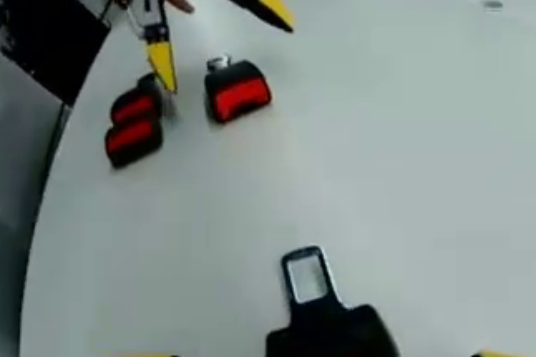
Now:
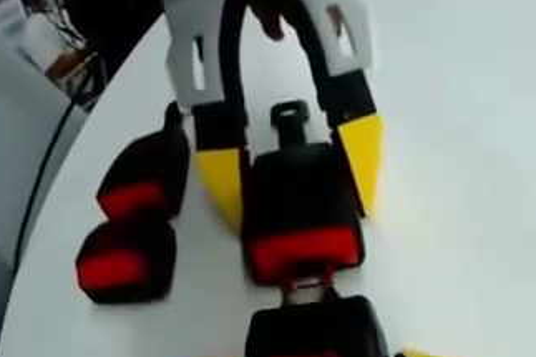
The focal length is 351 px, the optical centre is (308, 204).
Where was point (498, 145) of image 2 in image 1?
[349, 47]
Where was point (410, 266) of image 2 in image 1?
[295, 100]
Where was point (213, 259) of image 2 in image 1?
[188, 128]
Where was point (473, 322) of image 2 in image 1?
[331, 111]
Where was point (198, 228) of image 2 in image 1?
[177, 120]
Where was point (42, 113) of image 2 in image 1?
[42, 104]
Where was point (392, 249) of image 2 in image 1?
[285, 97]
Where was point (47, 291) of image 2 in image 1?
[76, 186]
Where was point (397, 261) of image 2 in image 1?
[288, 100]
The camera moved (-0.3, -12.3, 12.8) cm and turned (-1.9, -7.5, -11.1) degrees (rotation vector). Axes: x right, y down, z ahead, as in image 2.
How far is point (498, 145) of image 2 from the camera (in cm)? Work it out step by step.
In image 1: (349, 47)
Lens distortion: too large to triangulate
Depth by eye ≈ 19.8 cm
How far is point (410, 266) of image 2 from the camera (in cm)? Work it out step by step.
In image 1: (295, 100)
Lens distortion: small
Without the rotation = (295, 100) rotated by (1.9, 7.5, 11.1) degrees = (363, 90)
Shift in y = 90 − 266 = -176 px
Pixels from centre = 90 − 204 = -114 px
Depth = (focal length × move down − pixels from centre × move ahead) ÷ shift = (351 × (-12.3) − (-114) × 12.8) ÷ (-176) = (-4317.3 − (-1459.2)) ÷ (-176) = -2858.1 ÷ (-176) = 16.2 cm
